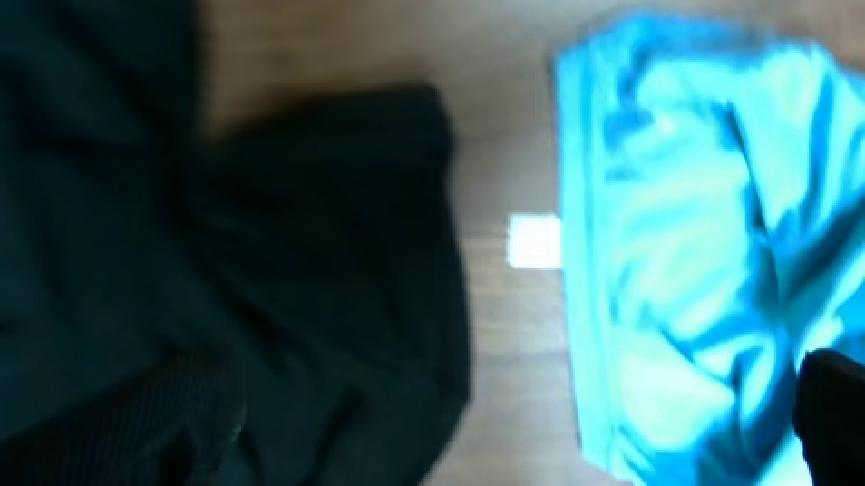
**How far forward of the tool tip is the black garment at x=144, y=249, along the tool axis?**
132 millimeters along the approach axis.

**Check: the black garment at x=144, y=249 lies to the left of the end effector? Return a boolean.**
true

